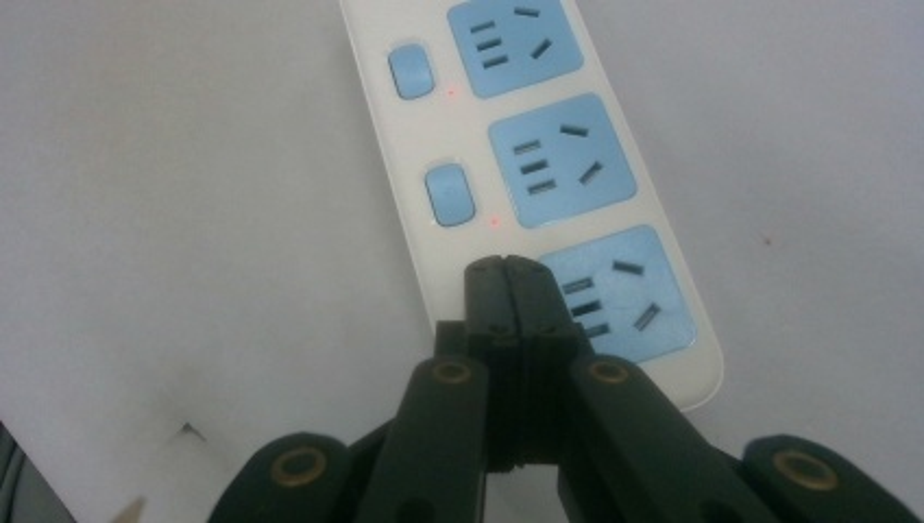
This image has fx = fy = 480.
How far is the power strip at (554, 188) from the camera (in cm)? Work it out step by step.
True span: about 6.9 cm
Endpoints: (410, 248), (640, 153)
Span in pixels = sqrt((640 - 410)^2 + (248 - 153)^2) = 249 px
Depth = focal length * true span / span in pixels = 480 * 6.9 / 249 = 13.3 cm
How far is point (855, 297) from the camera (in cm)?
14.8
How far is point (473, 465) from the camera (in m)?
0.05
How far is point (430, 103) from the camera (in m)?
0.14
